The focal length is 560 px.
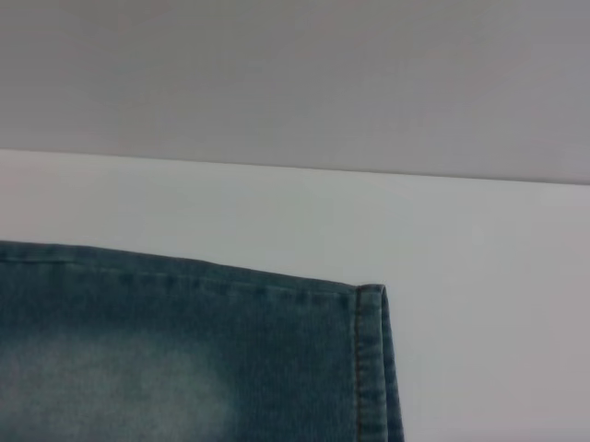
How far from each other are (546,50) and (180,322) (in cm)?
29.4

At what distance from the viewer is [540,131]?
42.0 cm

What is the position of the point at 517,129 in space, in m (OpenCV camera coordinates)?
(0.162, -0.070, 0.421)

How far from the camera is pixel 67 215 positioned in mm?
427

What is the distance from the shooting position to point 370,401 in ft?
0.99

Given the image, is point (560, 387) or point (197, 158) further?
point (197, 158)

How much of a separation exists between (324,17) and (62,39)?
18.8 centimetres

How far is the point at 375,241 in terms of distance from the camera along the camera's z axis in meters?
0.40

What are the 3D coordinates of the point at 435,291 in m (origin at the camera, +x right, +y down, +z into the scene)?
(0.088, 0.045, 0.368)

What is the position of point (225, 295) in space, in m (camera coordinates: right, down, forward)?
(-0.049, 0.047, 0.359)

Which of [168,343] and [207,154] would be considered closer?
[168,343]

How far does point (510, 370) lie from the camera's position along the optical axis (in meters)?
0.33

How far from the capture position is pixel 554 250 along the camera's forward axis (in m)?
0.40

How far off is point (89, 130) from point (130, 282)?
16.3 centimetres

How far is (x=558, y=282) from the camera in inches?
14.78

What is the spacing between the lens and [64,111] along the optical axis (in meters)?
0.45

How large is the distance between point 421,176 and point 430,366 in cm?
18.2

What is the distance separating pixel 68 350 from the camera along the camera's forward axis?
0.33 metres

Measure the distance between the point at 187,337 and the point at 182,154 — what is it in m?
0.19

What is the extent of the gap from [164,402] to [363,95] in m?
0.25
